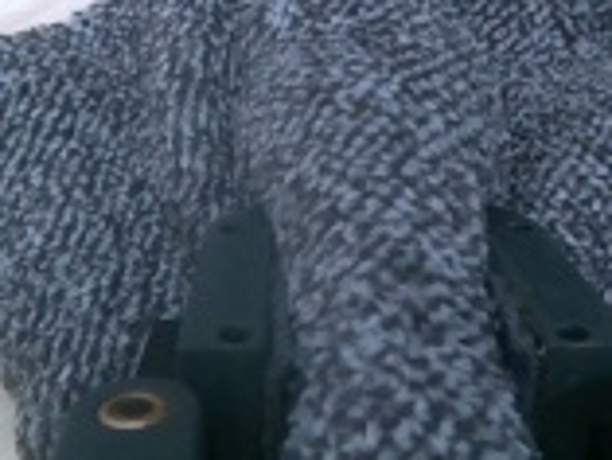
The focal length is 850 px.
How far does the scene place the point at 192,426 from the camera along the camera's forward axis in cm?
6.7

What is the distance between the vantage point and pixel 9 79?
0.339 ft

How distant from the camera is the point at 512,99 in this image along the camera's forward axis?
0.347 ft

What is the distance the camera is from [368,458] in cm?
6.7

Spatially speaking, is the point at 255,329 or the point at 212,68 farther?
the point at 212,68

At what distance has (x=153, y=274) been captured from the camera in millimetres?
95

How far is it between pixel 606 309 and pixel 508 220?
16 mm

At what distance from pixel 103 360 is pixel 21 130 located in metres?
0.030

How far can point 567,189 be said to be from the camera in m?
0.098

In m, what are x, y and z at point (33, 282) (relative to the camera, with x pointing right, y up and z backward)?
(-0.031, -0.006, -0.094)

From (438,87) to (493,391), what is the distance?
33 mm

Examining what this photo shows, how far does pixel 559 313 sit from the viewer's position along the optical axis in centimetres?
7.5

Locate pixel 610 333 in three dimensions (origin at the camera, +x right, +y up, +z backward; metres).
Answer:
(0.026, -0.009, -0.073)

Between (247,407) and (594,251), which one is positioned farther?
(594,251)

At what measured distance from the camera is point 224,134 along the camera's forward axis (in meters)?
0.097
